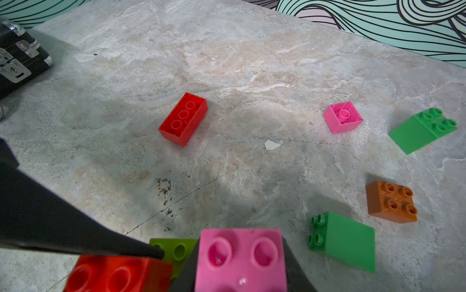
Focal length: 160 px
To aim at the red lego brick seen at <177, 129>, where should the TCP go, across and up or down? Left: 74mm; up: 15mm
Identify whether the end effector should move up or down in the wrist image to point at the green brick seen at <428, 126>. Up
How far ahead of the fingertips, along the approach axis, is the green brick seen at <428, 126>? Around 116mm
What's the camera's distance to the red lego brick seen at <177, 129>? Around 198mm
